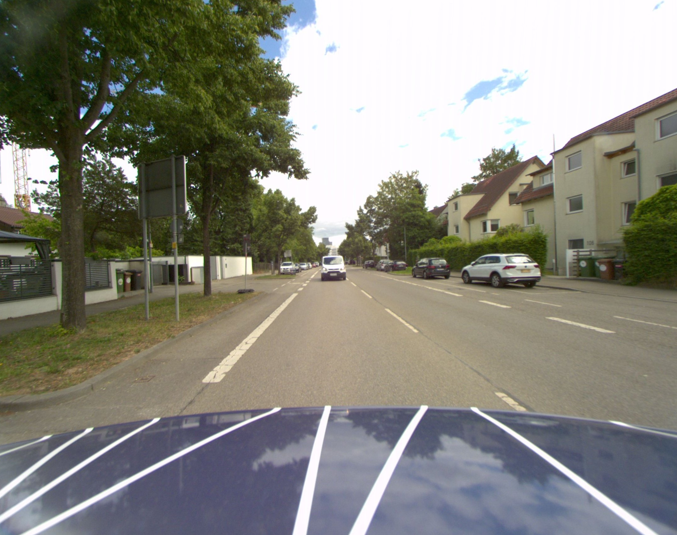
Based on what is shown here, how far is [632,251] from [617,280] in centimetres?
141

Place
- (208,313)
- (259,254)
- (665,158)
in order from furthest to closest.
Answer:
(259,254), (665,158), (208,313)

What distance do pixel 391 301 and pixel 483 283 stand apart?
9.00m

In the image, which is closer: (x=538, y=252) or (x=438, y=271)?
(x=538, y=252)

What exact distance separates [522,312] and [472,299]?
9.06 feet

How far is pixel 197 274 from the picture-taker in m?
20.4

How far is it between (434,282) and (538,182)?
13824mm

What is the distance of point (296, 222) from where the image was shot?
28.0 meters

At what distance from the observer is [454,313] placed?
8.55 metres

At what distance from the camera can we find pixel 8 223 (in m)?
24.7

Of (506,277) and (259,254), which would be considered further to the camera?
(259,254)

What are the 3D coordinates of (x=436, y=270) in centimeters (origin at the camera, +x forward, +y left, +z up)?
(2027, -682, -20)

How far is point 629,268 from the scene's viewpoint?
12.3 metres

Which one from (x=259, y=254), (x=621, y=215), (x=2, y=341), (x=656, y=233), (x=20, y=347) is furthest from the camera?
(x=259, y=254)

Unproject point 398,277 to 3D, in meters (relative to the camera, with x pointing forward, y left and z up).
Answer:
(24.39, -5.05, -0.82)

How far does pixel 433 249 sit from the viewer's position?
32.4 metres

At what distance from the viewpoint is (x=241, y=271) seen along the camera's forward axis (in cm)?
3245

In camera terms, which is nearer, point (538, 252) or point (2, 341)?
point (2, 341)

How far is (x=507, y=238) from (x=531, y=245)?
7.01 feet

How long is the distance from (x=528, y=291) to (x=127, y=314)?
15.9 metres

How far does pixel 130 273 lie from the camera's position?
44.4 feet

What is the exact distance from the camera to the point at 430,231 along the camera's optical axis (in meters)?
43.1

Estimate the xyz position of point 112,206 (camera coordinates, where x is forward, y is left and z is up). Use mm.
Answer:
(11740, 9629, 2583)
